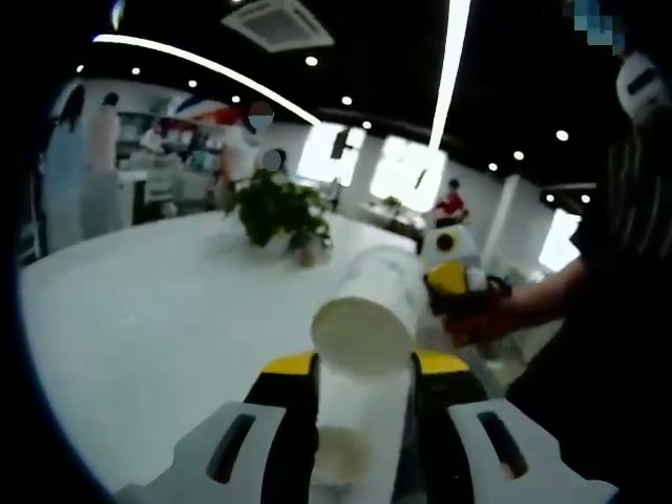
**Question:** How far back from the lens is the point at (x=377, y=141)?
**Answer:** 5.07 metres

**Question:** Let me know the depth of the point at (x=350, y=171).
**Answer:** 5.38 metres

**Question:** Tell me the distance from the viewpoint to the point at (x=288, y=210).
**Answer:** 0.71 metres

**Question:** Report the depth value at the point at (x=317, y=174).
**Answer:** 5.53 metres

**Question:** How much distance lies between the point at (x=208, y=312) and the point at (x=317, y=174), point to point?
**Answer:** 5.65 metres

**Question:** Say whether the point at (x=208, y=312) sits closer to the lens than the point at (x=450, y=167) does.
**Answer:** yes

